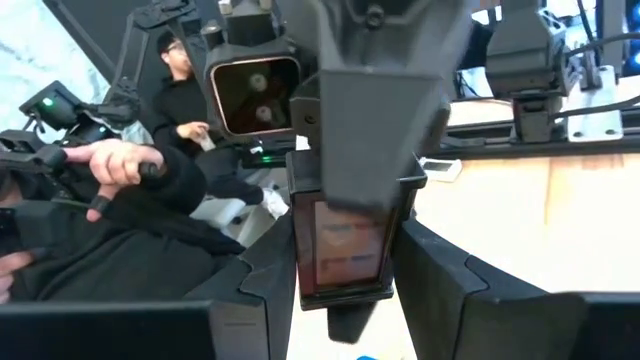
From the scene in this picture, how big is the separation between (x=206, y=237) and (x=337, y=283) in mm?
751

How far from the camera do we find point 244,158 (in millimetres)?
834

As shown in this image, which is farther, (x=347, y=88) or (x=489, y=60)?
(x=489, y=60)

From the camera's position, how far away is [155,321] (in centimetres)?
3.4

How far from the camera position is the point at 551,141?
0.427m

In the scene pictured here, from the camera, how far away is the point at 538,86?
1.224ft

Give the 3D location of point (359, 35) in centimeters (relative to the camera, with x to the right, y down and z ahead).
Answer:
(1.0, -3.6, 8.2)

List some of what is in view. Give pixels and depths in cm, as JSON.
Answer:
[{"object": "pale screen", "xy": [345, 245], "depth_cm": 9.7}]

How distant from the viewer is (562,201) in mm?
369

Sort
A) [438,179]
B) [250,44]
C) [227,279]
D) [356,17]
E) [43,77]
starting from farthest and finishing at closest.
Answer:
1. [43,77]
2. [438,179]
3. [250,44]
4. [356,17]
5. [227,279]

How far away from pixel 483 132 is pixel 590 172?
15.8cm

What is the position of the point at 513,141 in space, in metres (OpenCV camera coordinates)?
(0.275, -0.049, 0.456)

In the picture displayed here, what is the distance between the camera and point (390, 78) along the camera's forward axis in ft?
0.242

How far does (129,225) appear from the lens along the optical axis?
2.451 ft

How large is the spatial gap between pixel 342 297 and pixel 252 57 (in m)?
0.101

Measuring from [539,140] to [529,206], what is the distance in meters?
0.105

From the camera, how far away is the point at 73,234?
693 millimetres

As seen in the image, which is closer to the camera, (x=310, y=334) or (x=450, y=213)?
(x=310, y=334)
